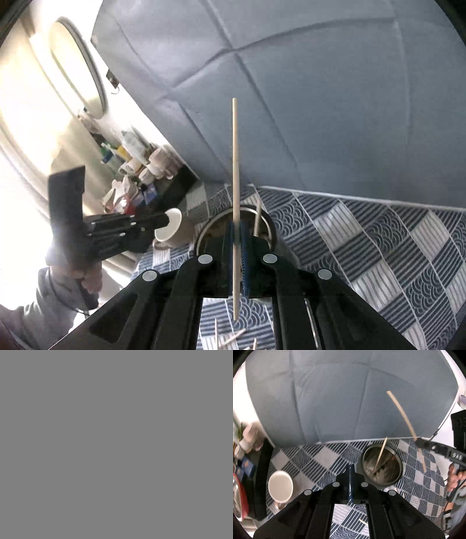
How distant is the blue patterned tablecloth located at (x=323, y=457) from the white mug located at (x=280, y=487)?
Estimated: 0.202 m.
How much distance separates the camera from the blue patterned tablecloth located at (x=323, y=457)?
0.341 m.
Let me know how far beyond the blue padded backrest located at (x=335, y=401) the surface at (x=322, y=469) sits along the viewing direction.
by 0.075 m
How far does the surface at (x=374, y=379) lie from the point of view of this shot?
Depth: 0.193 m.
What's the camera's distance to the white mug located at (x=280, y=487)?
0.197 m.
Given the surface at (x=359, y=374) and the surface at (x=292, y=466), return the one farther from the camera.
The farther one is the surface at (x=292, y=466).
